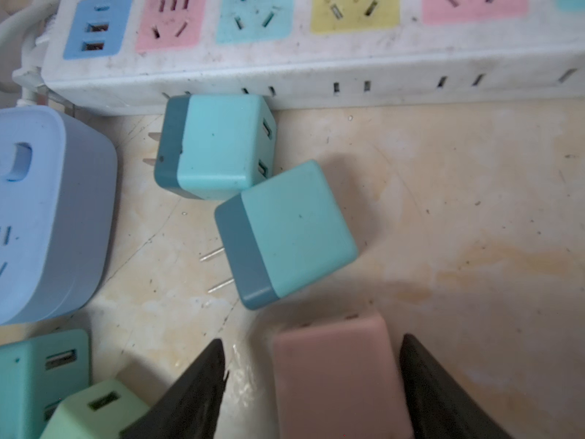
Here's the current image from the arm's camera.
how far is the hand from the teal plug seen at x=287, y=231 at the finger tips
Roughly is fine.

5 cm

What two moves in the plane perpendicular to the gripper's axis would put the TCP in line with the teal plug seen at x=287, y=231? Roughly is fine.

left by 1 cm; up by 4 cm

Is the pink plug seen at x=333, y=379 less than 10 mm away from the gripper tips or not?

no

